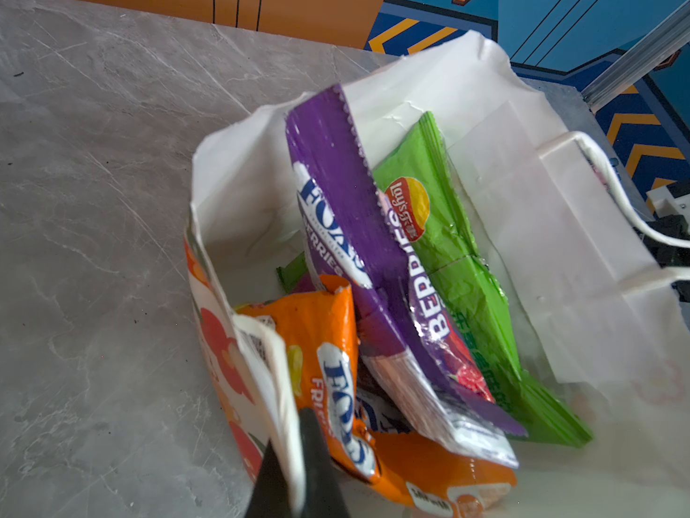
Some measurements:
the paper bag at (491, 140) range from camera: 18.3 cm.
the point at (50, 192) range from camera: 29.8 cm.
the point at (320, 247) range from camera: 11.0 cm.
the point at (660, 289) range from camera: 14.2 cm.
the point at (123, 432) range from camera: 25.8 cm.
the point at (19, 280) range from camera: 26.2 cm.
greater camera distance (the point at (56, 343), the point at (46, 76)): The point at (46, 76).
3D dist the paper bag at (491, 140) to the point at (46, 76): 50.7 cm.
